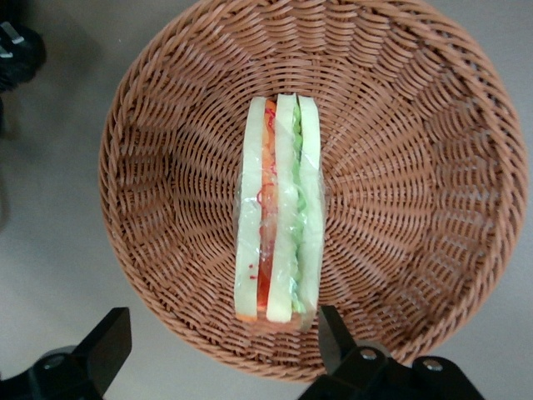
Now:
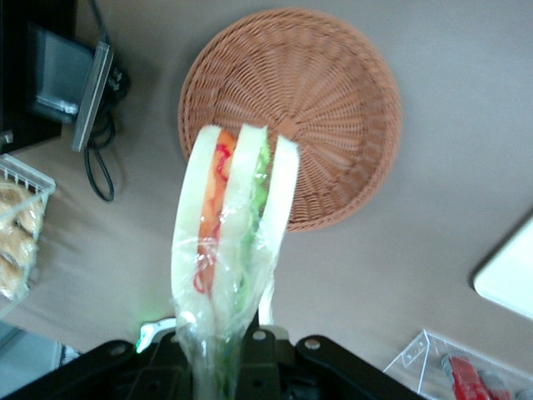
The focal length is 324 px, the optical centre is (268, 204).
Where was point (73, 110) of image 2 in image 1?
out of view
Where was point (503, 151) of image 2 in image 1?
out of view
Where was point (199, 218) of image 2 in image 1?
moved
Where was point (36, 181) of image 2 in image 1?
out of view
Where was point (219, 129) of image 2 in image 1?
moved
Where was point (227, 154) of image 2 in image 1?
moved
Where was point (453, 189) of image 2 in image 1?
out of view
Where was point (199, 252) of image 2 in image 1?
moved
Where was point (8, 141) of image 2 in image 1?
out of view
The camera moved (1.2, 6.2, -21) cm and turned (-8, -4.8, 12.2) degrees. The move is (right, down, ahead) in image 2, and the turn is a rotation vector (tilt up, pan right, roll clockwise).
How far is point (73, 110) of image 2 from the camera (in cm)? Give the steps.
Match in image 1: out of view, so can't triangulate
Depth by eye ≈ 47.2 cm
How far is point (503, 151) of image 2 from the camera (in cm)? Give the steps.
Match in image 1: out of view, so can't triangulate
Depth by eye ≈ 44.5 cm
